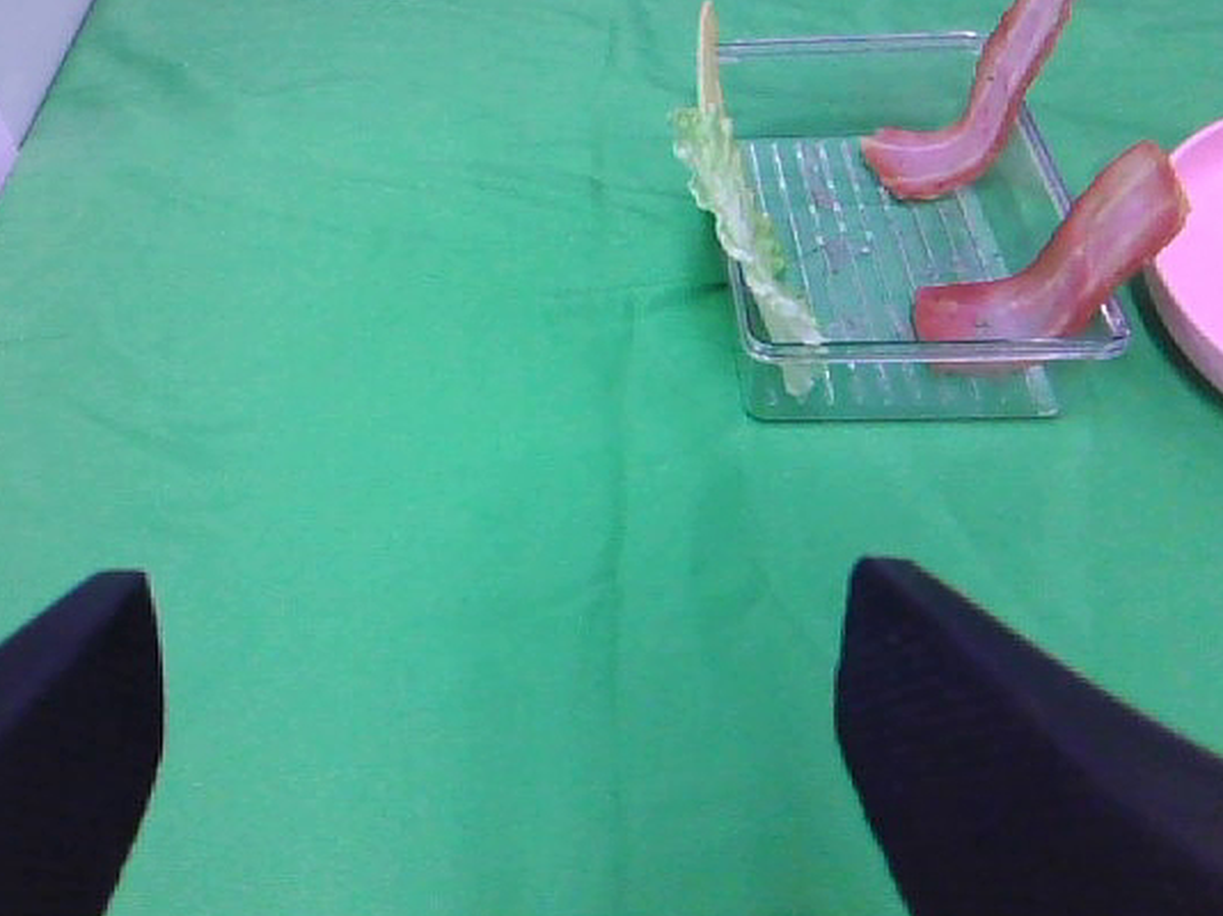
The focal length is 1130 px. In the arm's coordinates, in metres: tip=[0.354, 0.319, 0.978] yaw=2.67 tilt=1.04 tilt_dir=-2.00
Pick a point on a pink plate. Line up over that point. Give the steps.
Pink plate: at (1189, 280)
Where the gripper would land: below the picture
Offset right in the picture ≈ 0.270 m
Offset up in the picture ≈ 0.256 m
Picture right, in the arm's axes = (cos(yaw), sin(yaw)) = (cos(2.67), sin(2.67)) = (-0.891, 0.454)
Picture up, in the arm's axes = (-sin(yaw), cos(yaw)) = (-0.454, -0.891)
Move = offset right × picture right + offset up × picture up = 0.270 × (-0.891, 0.454) + 0.256 × (-0.454, -0.891) = (-0.357, -0.106) m
Goal = tip + move = (0.354, 0.319) + (-0.357, -0.106) = (-0.003, 0.213) m
Length of the move = √((-0.357)² + (-0.106)²) = 0.372 m
Lined up to begin with (within 0.02 m)? 0.372 ≥ 0.02, so no
